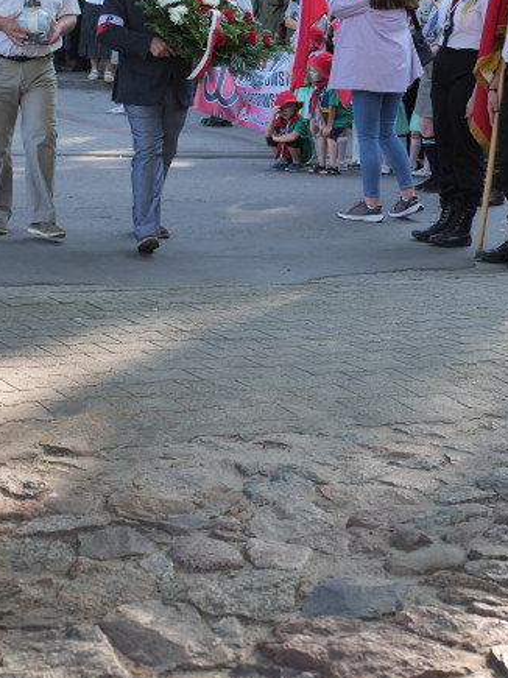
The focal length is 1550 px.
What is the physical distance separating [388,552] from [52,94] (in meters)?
5.86

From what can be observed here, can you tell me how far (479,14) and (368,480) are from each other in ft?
19.7

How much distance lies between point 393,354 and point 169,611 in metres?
3.03

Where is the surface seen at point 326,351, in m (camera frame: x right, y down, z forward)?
(0.32, 0.06, 6.92)

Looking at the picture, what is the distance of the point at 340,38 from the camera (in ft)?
36.7

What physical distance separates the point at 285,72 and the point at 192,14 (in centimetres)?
782

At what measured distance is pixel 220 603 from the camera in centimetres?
415

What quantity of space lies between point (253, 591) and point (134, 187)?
5.61 m

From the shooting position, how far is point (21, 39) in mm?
9487

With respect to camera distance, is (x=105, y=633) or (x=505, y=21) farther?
(x=505, y=21)

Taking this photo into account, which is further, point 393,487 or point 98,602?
point 393,487

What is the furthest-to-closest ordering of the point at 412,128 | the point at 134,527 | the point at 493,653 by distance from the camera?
the point at 412,128, the point at 134,527, the point at 493,653

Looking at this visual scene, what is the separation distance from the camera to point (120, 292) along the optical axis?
8110 mm

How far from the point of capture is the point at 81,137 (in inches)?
636

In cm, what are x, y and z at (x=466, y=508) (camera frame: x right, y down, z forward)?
(68, 54, 493)

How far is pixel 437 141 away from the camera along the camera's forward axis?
10.8m

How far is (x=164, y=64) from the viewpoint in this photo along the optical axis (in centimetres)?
941

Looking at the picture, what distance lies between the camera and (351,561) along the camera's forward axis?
448 centimetres

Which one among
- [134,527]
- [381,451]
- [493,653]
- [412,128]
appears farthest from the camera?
[412,128]

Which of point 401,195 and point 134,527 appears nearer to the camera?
point 134,527

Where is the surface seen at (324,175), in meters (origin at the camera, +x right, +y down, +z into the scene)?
(0.67, -1.56, 14.66)

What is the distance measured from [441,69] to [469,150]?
0.60 metres

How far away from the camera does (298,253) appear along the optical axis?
32.9 feet
